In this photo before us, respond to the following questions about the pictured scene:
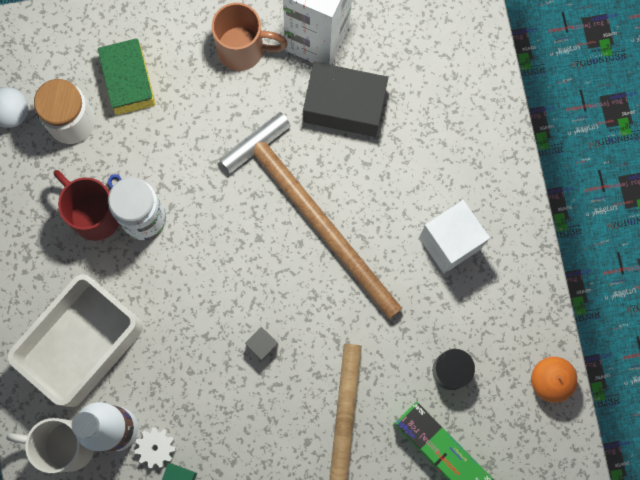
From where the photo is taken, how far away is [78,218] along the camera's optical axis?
164.6cm

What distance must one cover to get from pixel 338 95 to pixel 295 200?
0.157 m

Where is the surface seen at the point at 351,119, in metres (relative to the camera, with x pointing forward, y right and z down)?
(1.617, 0.043, -0.166)

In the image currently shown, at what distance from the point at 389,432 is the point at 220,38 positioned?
24.03 inches

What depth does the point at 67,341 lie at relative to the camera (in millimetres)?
1616

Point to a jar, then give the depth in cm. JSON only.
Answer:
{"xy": [137, 208], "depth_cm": 151.8}

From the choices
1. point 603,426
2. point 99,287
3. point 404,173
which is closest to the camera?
point 99,287

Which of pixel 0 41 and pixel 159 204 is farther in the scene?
pixel 0 41

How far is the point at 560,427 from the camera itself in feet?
5.264

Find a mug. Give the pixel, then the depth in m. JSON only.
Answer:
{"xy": [53, 446], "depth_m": 1.589}

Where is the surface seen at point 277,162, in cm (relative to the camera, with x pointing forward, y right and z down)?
(164.3, -6.0, -10.9)

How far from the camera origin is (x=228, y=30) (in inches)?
66.81

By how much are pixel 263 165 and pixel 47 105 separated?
306 millimetres

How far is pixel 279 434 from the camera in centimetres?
159.9

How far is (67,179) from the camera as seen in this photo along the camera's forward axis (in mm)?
1586

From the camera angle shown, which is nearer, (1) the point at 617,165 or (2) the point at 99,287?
(2) the point at 99,287

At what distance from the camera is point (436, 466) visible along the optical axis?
156.8 centimetres

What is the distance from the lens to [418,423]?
5.136ft

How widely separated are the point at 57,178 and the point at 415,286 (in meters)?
0.514
